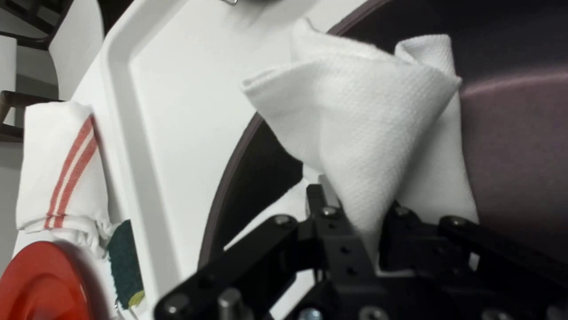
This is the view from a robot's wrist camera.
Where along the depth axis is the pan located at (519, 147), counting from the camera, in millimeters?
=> 158 millimeters
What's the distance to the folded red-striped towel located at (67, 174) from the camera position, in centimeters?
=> 33.2 centimeters
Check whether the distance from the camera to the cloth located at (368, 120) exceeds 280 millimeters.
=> No
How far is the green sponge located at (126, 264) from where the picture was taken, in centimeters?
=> 28.6 centimeters
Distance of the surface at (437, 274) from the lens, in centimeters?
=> 8.9 centimeters
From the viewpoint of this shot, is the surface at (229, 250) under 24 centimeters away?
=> Yes
